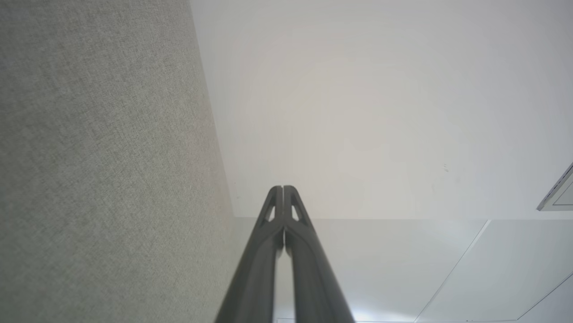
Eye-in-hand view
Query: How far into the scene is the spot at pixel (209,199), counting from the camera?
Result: ~0.337 meters
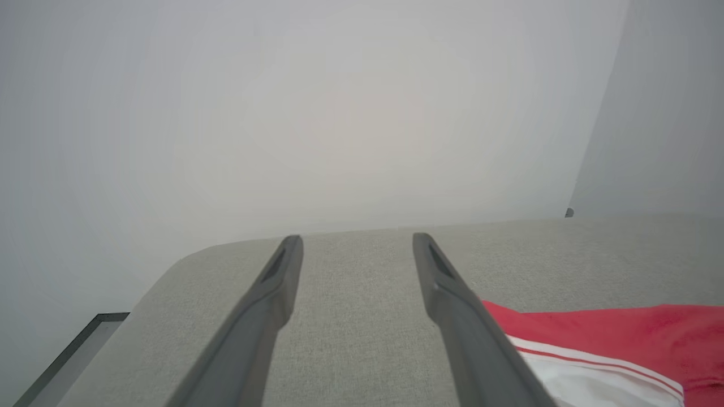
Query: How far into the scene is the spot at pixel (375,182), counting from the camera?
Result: ~0.679 meters
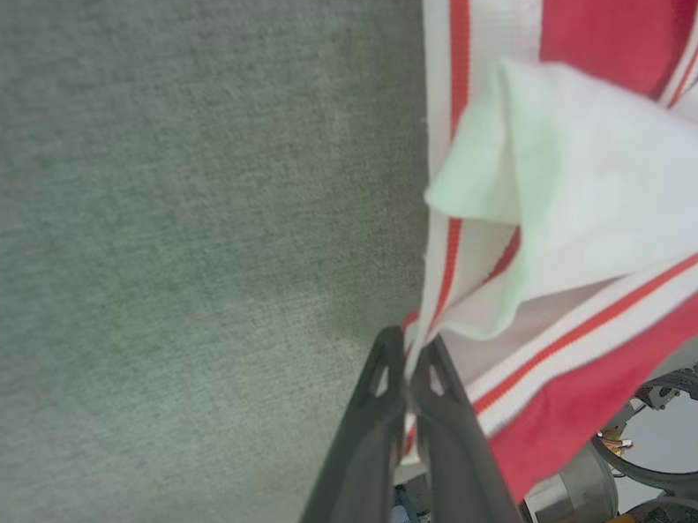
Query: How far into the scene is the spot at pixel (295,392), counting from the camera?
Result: ~0.137 meters
